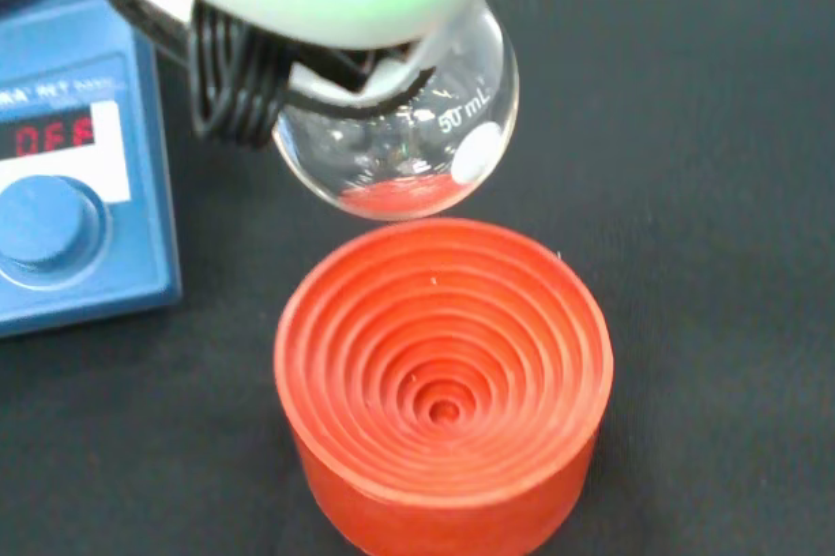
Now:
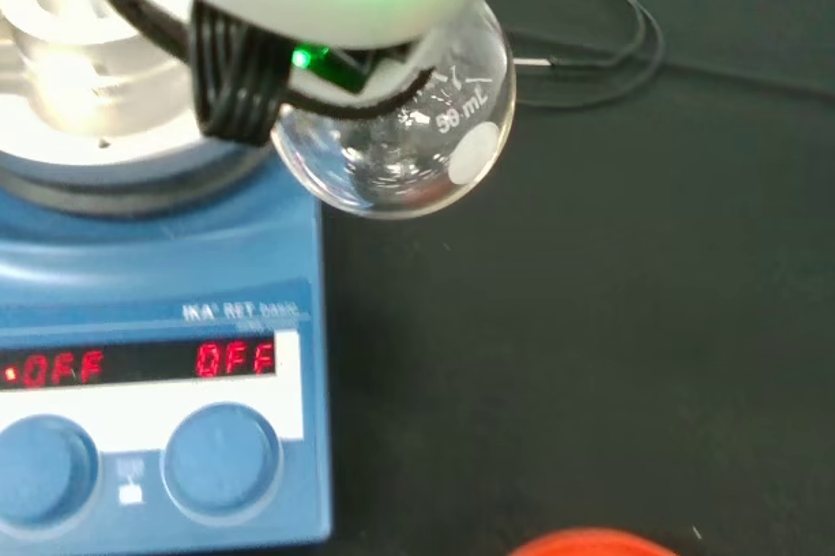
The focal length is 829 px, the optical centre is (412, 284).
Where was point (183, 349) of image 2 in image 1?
[0, 133]
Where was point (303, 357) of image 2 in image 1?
[123, 124]
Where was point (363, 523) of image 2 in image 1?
[220, 293]
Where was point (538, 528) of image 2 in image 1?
hidden
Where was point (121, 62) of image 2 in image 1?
out of view
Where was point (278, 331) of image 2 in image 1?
[94, 103]
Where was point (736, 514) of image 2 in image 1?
[602, 234]
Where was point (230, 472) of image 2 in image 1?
[52, 233]
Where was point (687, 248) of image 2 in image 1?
[548, 16]
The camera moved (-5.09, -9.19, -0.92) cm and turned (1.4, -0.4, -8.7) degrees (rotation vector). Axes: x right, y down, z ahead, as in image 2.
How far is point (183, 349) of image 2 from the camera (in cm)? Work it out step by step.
Match in image 1: (0, 133)
Lens distortion: small
With the camera's turn undone = (0, 133) rotated by (-1.4, 0.4, 8.7) degrees = (35, 95)
Disparity in y = 95 - 349 = -254 px
Pixels from centre = 95 - 284 = -189 px
Depth = (focal length · move down - pixels from centre · move ahead) / disparity = (829 · (-9.19) - (-189) · (-0.92)) / (-254) = (-7618.51 - 173.88) / (-254) = -7792.39 / (-254) = 30.7 cm
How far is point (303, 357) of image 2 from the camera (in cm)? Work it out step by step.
Match in image 1: (123, 124)
Lens distortion: small
With the camera's turn undone = (123, 124) rotated by (-1.4, 0.4, 8.7) degrees = (157, 104)
Disparity in y = 104 - 357 = -253 px
Pixels from centre = 104 - 284 = -180 px
Depth = (focal length · move down - pixels from centre · move ahead) / disparity = (829 · (-9.19) - (-180) · (-0.92)) / (-253) = (-7618.51 - 165.6) / (-253) = -7784.11 / (-253) = 30.8 cm
